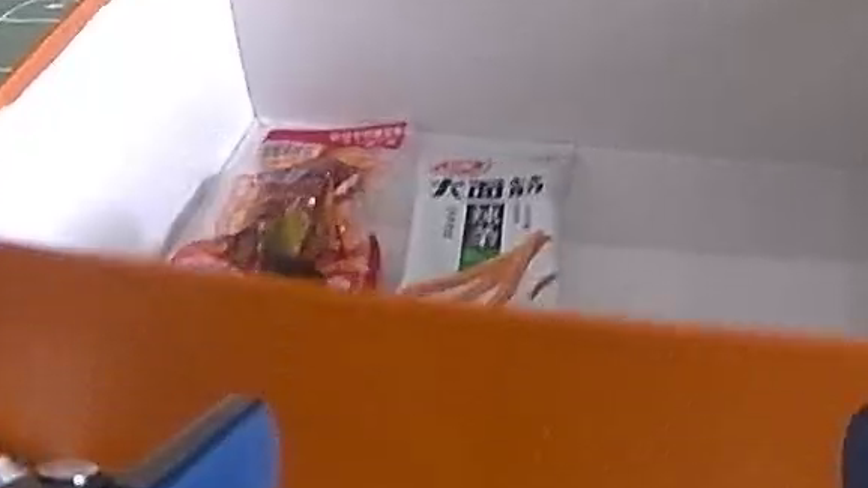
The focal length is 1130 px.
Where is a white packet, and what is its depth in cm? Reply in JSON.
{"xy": [484, 215], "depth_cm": 40.9}
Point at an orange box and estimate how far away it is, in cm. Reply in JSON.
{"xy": [808, 207], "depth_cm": 42.1}
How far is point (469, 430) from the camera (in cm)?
24.6
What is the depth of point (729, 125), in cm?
43.7
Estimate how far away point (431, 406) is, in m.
0.24
